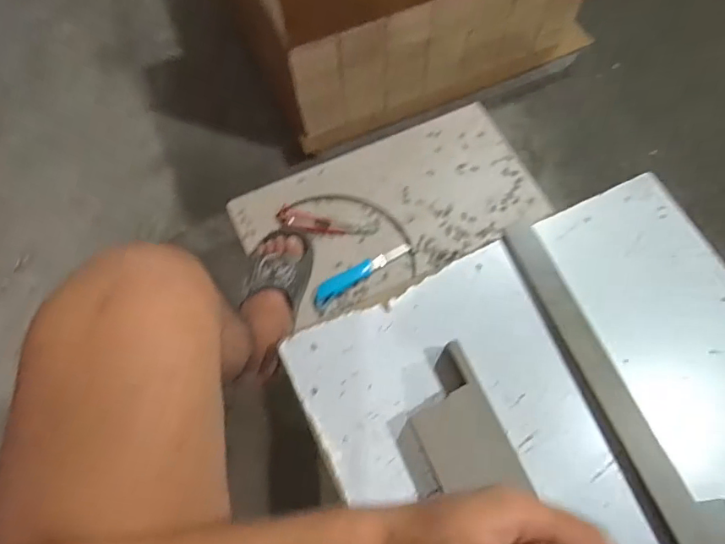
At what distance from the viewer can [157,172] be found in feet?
6.35

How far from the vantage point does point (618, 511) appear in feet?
2.19

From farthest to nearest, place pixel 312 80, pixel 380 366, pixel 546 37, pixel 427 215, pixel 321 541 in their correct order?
pixel 546 37 → pixel 312 80 → pixel 427 215 → pixel 380 366 → pixel 321 541

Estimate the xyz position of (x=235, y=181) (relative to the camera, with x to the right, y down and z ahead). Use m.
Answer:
(-0.469, -0.335, 1.796)

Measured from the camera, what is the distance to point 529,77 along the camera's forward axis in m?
1.85

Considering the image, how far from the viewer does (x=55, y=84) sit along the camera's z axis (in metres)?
2.04

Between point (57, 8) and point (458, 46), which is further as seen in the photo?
point (57, 8)

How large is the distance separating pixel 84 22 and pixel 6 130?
0.57m

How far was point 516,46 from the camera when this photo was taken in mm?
1714

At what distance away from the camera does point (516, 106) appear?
1.91 metres

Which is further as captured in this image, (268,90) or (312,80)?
(268,90)

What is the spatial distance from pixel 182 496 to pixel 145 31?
2.36 m

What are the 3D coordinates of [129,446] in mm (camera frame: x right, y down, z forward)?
(-150, 112, 313)

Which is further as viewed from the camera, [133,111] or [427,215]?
[133,111]

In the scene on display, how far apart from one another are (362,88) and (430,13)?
296 millimetres

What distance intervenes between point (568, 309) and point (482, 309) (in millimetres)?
123

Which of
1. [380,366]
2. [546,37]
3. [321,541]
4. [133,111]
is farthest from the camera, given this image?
[133,111]

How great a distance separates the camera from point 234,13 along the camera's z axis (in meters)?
1.75

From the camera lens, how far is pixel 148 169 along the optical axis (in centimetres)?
195.3

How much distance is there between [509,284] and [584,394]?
0.629ft

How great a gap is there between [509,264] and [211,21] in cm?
158.9

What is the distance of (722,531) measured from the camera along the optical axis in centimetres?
63.0

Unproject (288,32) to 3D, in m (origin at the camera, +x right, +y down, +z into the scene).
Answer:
(-0.199, -0.644, 1.310)
